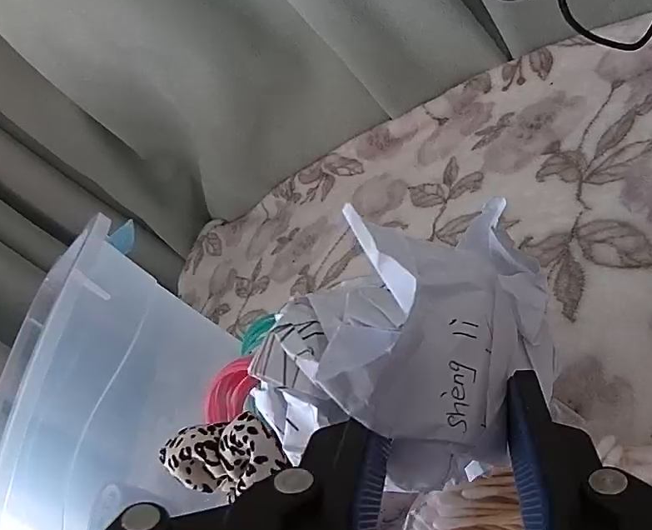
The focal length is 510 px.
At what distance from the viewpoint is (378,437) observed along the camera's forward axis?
10.0 cm

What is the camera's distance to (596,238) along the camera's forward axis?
222 mm

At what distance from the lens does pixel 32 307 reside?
42.7cm

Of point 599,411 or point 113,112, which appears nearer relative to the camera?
point 599,411

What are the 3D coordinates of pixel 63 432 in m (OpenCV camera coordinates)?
(-0.158, 0.095, 0.260)

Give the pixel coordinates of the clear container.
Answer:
(102, 379)

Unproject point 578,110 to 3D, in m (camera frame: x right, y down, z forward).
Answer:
(0.153, -0.097, 0.278)

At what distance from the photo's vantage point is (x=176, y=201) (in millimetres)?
602

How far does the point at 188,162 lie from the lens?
0.54 meters

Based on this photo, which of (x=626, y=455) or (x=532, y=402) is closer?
(x=532, y=402)

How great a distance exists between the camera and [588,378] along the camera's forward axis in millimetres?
189

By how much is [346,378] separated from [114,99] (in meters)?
0.45

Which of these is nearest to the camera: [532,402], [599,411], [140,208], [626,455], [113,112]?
[532,402]

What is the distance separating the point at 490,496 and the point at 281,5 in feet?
1.17

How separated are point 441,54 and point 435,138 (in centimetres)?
6.7

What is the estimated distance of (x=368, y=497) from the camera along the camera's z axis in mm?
88

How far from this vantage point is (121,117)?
0.48 m

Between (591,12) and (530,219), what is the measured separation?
170 millimetres
